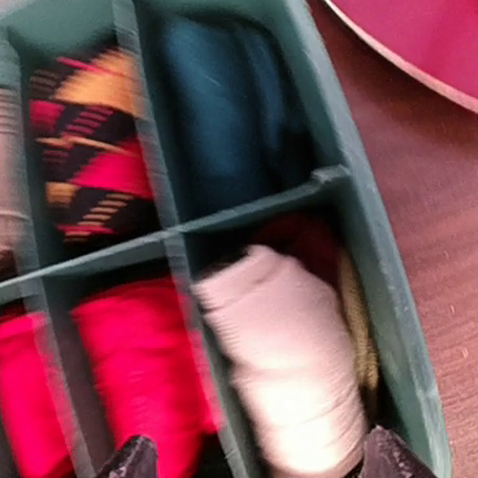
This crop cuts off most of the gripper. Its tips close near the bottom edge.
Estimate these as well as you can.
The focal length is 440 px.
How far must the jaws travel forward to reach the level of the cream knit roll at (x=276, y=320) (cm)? 5.3
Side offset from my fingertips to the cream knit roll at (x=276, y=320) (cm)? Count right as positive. 0.6
